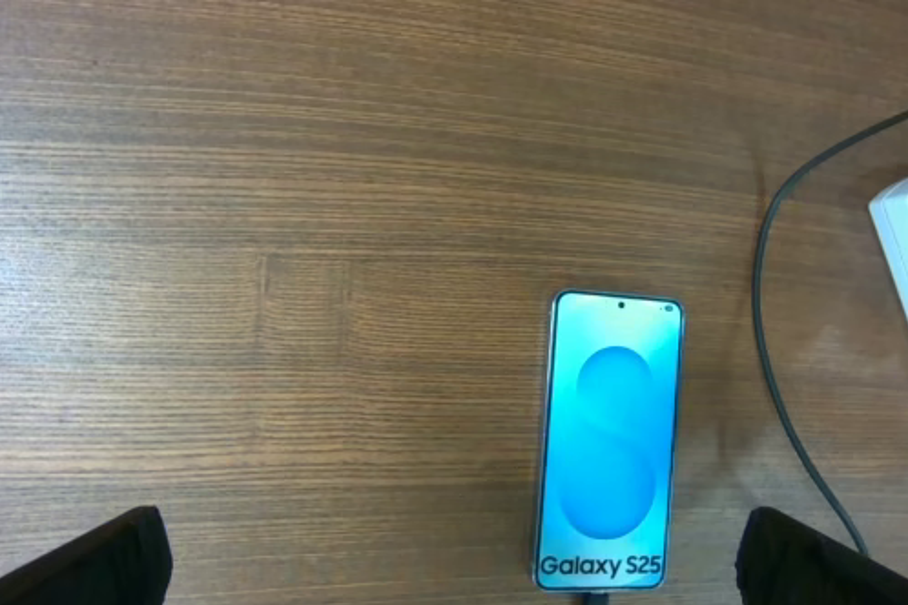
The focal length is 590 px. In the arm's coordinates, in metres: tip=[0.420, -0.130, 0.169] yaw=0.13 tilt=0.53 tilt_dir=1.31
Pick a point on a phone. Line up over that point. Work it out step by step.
Phone: pixel (615, 334)
Going straight down, the gripper lands at: (370, 415)
Offset right in the image: about 0.118 m
Offset up in the image: about 0.039 m
Image right, in the arm's axes = (cos(yaw), sin(yaw)) = (cos(0.13), sin(0.13)) = (0.992, 0.130)
Image up, in the arm's axes = (-sin(yaw), cos(yaw)) = (-0.130, 0.992)
Move = offset right * image right + offset up * image up = 0.118 * (0.992, 0.130) + 0.039 * (-0.130, 0.992) = (0.112, 0.054) m
Target = tip + move = (0.420, -0.130) + (0.112, 0.054) = (0.532, -0.076) m
Length of the move = sqrt(0.112^2 + 0.054^2) = 0.124 m
Lined up to begin with (within 0.02 m)? 0.124 >= 0.02, so no
